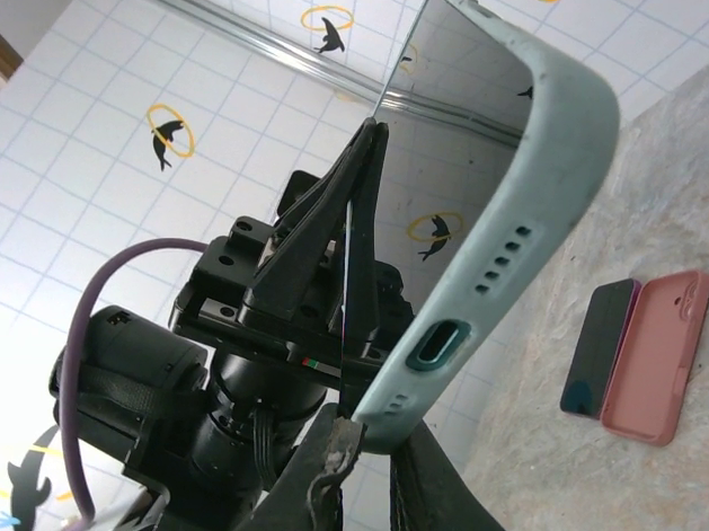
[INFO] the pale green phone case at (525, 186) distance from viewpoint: 0.047 m
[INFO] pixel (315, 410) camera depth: 0.212 m
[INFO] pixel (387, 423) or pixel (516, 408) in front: Pixel (387, 423)
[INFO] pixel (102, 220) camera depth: 0.723 m
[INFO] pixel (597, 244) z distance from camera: 0.560 m
